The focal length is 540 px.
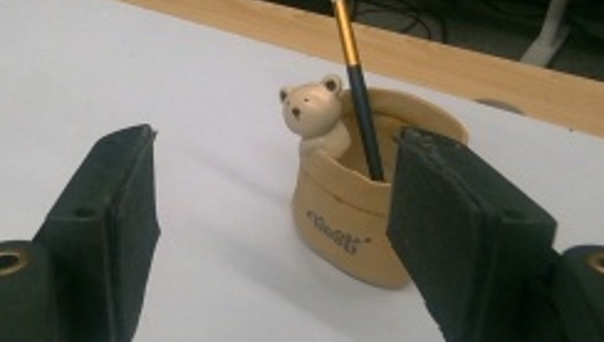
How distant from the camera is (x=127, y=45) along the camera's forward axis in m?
0.485

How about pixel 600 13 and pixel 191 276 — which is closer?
pixel 191 276

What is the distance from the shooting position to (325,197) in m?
0.265

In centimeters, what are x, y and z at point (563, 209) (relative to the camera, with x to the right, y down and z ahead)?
(14.7, 2.1, 33.0)

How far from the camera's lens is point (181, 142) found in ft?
1.256

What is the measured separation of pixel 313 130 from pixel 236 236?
10.0 centimetres

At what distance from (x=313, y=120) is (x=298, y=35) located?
297 mm

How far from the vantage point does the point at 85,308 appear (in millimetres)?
74

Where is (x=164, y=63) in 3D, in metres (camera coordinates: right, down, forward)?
(-0.122, -0.095, 0.462)

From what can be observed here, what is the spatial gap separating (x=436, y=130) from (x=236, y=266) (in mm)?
130

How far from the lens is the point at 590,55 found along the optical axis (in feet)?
5.517

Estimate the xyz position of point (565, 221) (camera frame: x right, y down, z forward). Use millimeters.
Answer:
(145, 28, 323)

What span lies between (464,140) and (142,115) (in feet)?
0.815

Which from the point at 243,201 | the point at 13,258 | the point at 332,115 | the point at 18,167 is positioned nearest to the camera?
the point at 13,258

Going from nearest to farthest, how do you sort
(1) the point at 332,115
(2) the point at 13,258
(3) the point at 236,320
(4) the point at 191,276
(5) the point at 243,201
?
(2) the point at 13,258, (1) the point at 332,115, (3) the point at 236,320, (4) the point at 191,276, (5) the point at 243,201

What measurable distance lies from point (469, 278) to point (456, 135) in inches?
7.62

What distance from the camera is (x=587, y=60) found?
1661mm

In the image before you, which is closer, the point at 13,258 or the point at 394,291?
the point at 13,258

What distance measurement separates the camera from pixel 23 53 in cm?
48.3

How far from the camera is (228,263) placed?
0.997ft

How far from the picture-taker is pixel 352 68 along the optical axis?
11.02 inches

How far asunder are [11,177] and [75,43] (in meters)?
0.186

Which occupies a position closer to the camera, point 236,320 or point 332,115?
point 332,115
